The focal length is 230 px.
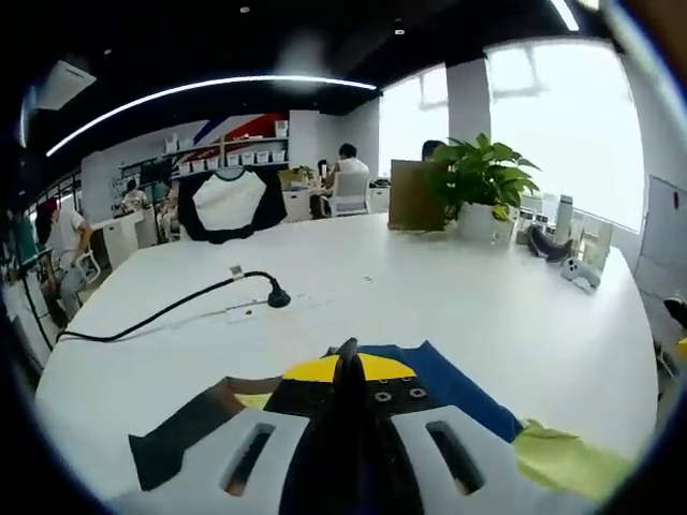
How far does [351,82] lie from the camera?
295.2 centimetres

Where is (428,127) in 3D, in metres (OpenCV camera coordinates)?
(1.105, -1.816, 2.700)

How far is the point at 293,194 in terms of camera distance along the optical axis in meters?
2.610

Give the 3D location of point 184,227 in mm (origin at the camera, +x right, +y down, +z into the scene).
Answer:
(-666, -107, 715)

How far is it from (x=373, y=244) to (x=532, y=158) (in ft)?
7.012

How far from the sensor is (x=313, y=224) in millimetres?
863

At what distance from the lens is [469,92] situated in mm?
1872

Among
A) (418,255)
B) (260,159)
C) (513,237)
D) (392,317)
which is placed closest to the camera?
(392,317)

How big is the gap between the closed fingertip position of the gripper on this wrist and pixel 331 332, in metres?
0.169

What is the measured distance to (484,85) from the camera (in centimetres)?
165.1

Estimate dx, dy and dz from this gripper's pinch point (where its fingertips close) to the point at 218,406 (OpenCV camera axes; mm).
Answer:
(-122, 91, 24)

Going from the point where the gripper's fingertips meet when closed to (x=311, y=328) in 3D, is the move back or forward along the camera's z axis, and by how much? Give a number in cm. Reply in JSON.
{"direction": "forward", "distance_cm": 16.5}

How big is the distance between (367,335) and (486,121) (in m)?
2.642

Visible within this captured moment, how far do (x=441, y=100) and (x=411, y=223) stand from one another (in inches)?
106.59

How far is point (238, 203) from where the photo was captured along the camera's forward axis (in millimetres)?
841

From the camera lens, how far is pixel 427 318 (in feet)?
1.008

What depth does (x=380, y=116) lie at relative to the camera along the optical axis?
3656 mm

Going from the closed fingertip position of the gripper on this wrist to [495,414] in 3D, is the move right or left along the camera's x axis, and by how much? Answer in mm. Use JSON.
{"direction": "right", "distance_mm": 131}

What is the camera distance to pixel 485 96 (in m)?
1.699

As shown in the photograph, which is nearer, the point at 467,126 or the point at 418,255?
the point at 418,255

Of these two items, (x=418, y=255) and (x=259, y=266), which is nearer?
(x=259, y=266)

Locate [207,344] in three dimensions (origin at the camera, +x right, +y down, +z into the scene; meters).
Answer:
(-0.189, 0.119, 0.236)

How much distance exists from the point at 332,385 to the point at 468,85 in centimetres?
306.2

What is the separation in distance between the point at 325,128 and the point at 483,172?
498.1 cm

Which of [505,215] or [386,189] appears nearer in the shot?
[505,215]

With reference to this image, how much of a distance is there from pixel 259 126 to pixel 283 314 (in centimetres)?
519.5

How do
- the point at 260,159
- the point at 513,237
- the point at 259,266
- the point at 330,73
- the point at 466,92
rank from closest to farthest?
1. the point at 259,266
2. the point at 513,237
3. the point at 466,92
4. the point at 330,73
5. the point at 260,159
